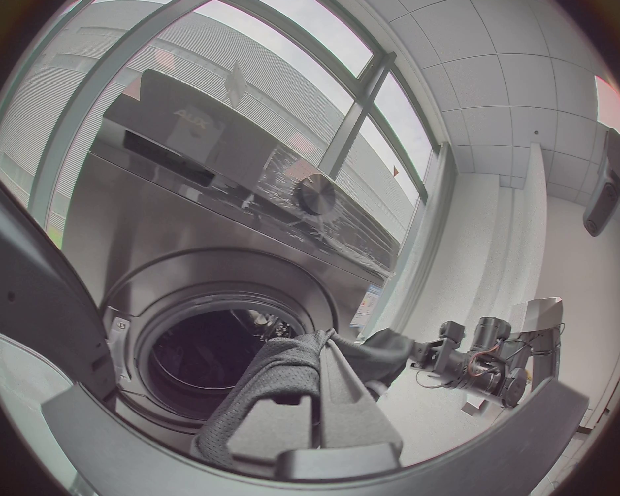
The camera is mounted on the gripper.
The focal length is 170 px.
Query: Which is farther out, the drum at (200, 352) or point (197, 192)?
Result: Probably the drum at (200, 352).
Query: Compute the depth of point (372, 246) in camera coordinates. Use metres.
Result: The depth is 0.333 metres.
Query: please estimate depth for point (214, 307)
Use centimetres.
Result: Close to 20.5 centimetres.
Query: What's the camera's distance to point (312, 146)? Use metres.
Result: The depth is 1.087 metres.
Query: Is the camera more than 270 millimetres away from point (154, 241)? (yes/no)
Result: No
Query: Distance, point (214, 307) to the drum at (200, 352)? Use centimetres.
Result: They're about 28.6 centimetres apart.
